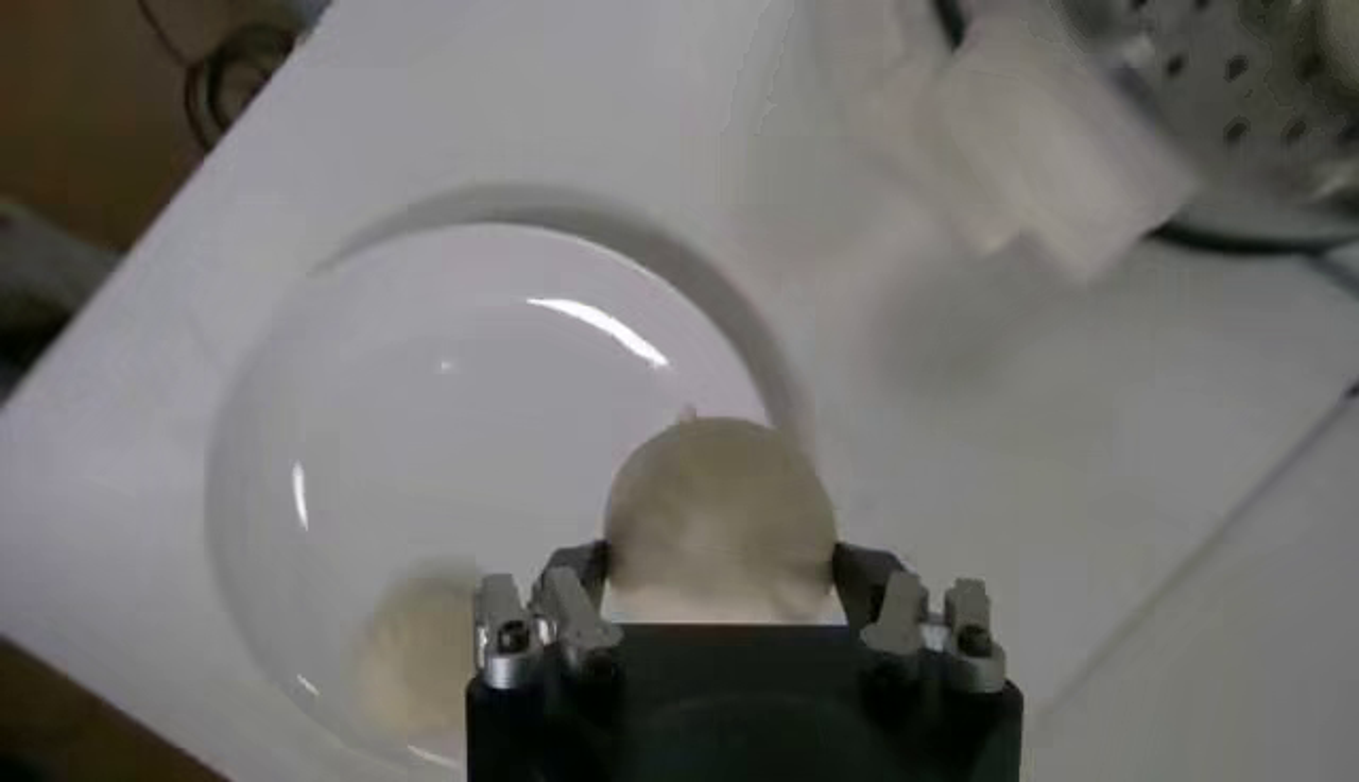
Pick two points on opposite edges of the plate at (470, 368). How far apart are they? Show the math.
Real size ≈ 31.6 cm
Edges: (259, 663), (622, 255)
Apparent size = √((622 − 259)² + (663 − 255)²) = 546 px
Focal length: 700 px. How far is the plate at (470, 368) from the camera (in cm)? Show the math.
Distance from the camera = focal length × real size ÷ apparent size = 700 × 31.6 ÷ 546 = 40.5 cm
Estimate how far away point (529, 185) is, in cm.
37.8
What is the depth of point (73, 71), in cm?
92.4
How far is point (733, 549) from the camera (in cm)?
22.1
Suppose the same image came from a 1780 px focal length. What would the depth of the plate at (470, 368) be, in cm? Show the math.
Distance from the camera = focal length × real size ÷ apparent size = 1780 × 31.6 ÷ 546 = 103.0 cm
